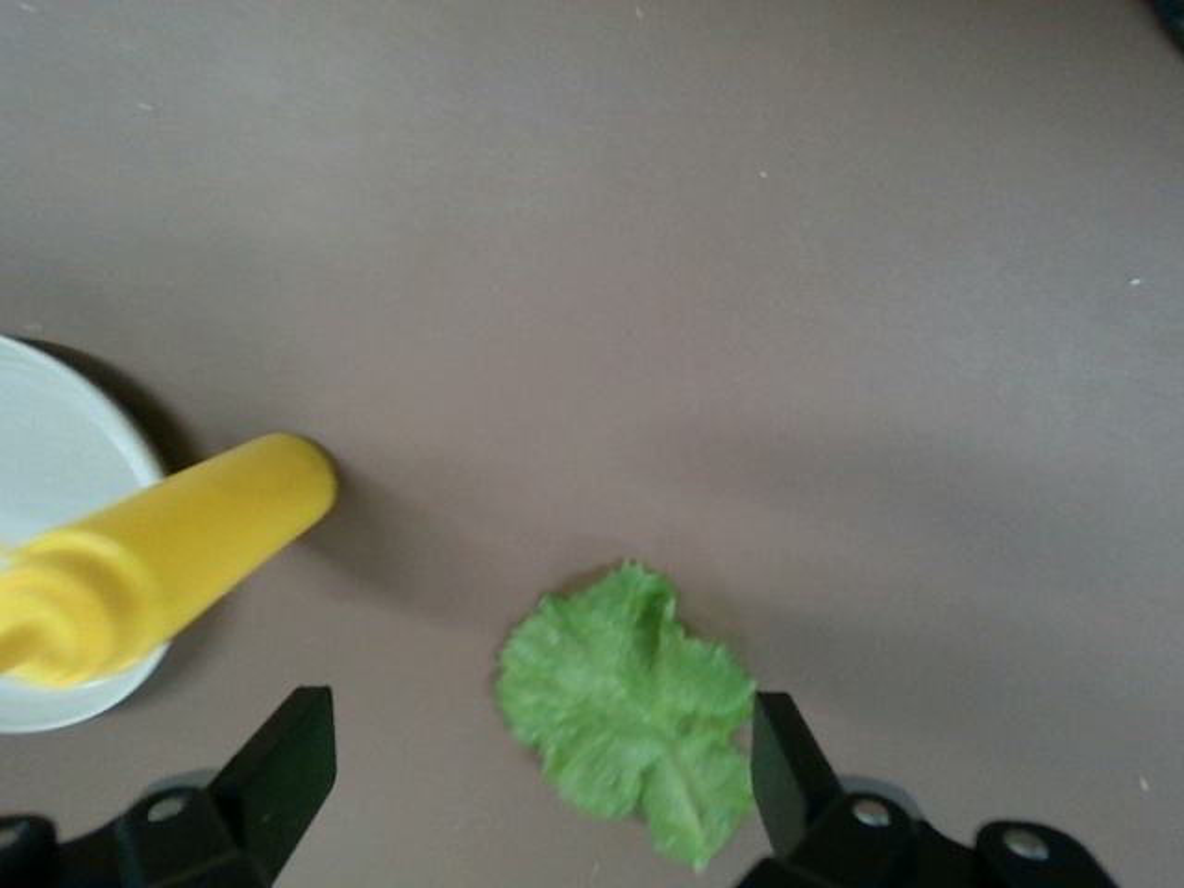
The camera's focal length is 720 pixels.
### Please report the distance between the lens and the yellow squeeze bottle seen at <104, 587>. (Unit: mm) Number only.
200

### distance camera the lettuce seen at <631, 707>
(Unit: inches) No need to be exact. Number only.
14

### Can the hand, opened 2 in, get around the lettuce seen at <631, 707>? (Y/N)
N

